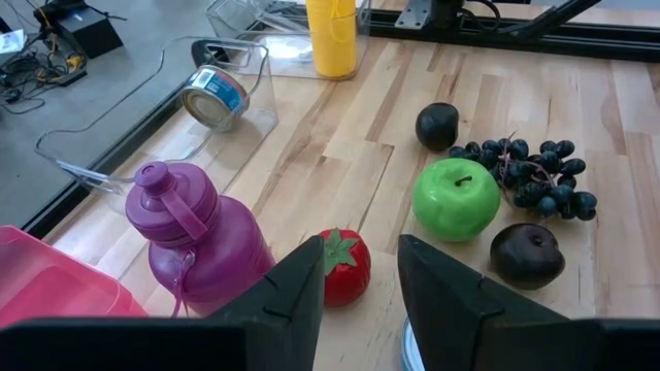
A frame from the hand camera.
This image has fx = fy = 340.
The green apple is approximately 8 centimetres in width.
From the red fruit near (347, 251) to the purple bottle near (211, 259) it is 12 centimetres.
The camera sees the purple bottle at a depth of 20 centimetres.
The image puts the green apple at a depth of 30 centimetres.
